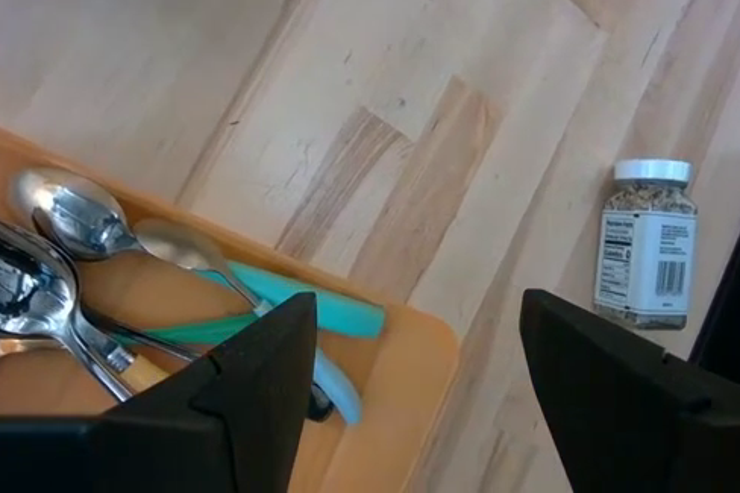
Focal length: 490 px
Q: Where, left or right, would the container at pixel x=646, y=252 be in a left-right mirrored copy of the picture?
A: left
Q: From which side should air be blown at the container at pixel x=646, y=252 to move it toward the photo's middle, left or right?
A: right
